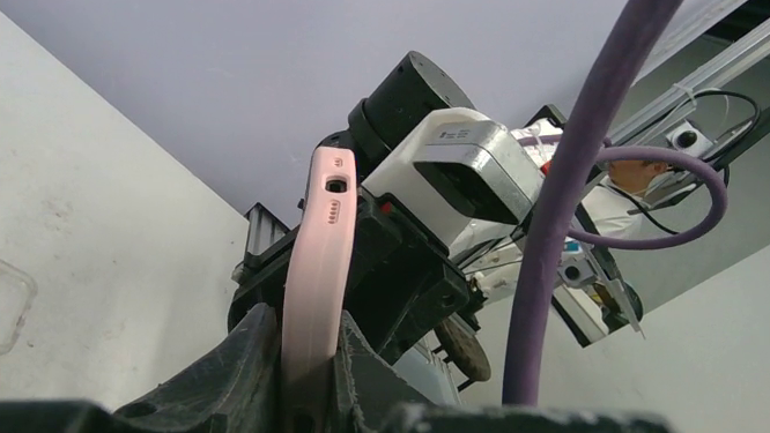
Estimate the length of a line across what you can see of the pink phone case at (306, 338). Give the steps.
True size ≈ 1.1 cm
Endpoints: (282, 335), (336, 343)
Size in pixels = √((336 − 282)² + (343 − 335)²) = 55 px
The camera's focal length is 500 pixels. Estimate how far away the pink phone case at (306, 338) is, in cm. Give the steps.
Distance = focal length × true size ÷ size in pixels = 500 × 1.1 ÷ 55 = 10.0 cm
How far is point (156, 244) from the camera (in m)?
0.561
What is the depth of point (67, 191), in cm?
50.1
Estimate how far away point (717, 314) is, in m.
2.247
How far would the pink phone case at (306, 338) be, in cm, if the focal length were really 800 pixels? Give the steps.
Distance = focal length × true size ÷ size in pixels = 800 × 1.1 ÷ 55 = 16.0 cm
